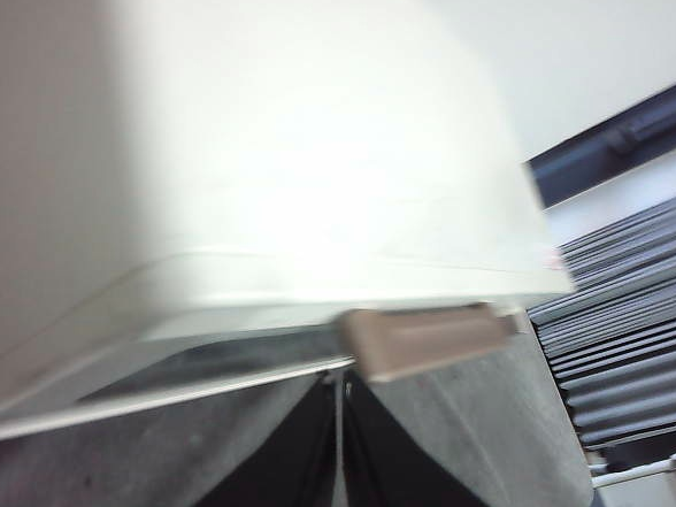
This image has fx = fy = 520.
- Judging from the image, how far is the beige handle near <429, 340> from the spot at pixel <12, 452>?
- Around 20.8 centimetres, point to point.
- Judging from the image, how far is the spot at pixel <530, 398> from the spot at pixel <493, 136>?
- Around 55.5 centimetres, point to point.
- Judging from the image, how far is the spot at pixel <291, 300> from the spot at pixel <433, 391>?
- Around 48.3 centimetres, point to point.
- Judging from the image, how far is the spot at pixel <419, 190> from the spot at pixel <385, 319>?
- Around 6.6 centimetres, point to point.
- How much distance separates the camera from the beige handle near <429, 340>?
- Roughly 21.2 centimetres from the viewpoint.
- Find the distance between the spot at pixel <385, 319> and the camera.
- 19.4 centimetres from the camera.
